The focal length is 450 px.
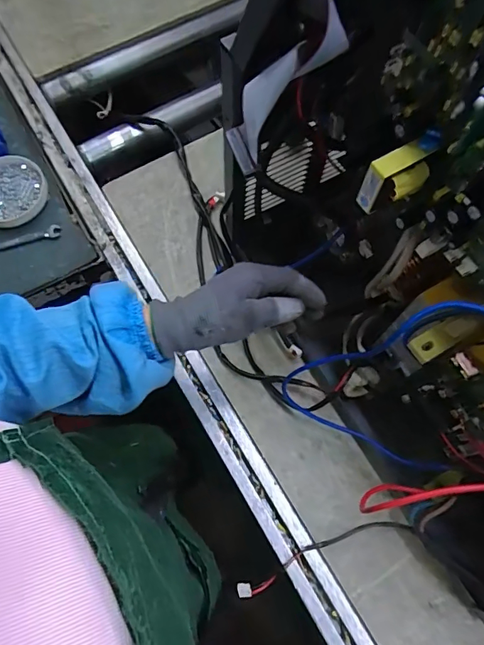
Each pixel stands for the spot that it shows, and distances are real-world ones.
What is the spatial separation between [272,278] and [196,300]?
70 mm

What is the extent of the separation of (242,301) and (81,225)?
32.6 cm

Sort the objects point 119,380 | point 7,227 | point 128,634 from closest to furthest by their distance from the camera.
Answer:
point 128,634 → point 119,380 → point 7,227

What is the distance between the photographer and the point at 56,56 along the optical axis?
0.78 m

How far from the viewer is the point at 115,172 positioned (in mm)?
667

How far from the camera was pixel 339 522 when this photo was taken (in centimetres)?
48.3

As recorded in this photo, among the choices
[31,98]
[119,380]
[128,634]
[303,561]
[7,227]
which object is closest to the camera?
[128,634]

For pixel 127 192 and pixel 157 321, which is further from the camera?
pixel 127 192

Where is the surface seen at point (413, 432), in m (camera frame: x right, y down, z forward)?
(0.192, 0.124, 0.508)

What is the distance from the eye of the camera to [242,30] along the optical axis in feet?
1.04

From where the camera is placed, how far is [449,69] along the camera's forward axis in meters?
0.28

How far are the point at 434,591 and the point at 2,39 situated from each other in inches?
40.68

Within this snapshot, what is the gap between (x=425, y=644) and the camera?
0.45 meters

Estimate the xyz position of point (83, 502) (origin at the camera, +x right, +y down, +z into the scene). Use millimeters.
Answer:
(-81, 92, 225)

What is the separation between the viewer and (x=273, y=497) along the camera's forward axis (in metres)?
0.49

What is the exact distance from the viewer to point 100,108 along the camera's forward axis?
76.5cm

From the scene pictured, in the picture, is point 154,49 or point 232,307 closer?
point 232,307

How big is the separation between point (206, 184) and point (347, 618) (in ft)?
1.78

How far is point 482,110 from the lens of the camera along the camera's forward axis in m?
0.24

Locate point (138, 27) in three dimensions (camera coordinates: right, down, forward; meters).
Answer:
(-0.186, -0.526, 0.793)

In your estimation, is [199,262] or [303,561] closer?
[303,561]

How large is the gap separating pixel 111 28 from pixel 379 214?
61.6cm

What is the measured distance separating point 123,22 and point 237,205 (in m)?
0.49
